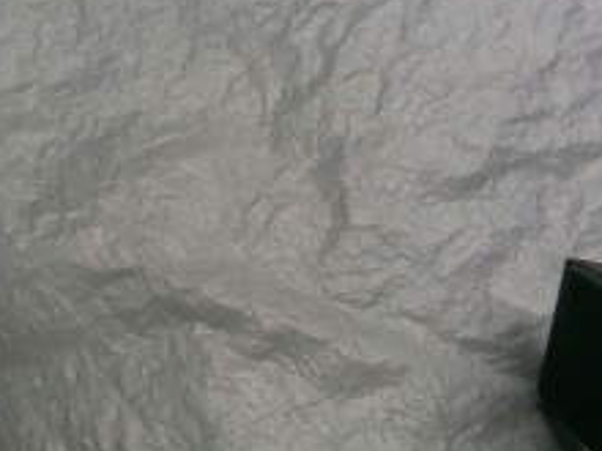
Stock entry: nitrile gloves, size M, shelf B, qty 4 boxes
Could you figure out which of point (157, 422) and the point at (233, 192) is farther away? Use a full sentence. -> Looking at point (157, 422) and the point at (233, 192), the one further back is the point at (233, 192).
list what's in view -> A crumpled grey sheet and part of a black object at the right edge.
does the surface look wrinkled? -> Yes, wrinkled all over
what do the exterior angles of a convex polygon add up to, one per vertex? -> They always add up to 360 degrees.
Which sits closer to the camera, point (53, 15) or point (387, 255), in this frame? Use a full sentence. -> Between point (387, 255) and point (53, 15), the nearer to the camera turns out to be point (387, 255).
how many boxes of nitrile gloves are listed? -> 4 boxes
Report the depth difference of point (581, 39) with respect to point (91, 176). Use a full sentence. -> The offset in depth of point (581, 39) relative to point (91, 176) is 3.7 centimeters.
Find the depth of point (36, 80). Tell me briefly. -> Point (36, 80) sits 15.4 centimeters from the camera.
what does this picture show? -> A close view of a creased, slightly shiny grey sheet filling most of the frame, with a dark angular shape cut off at the lower right.
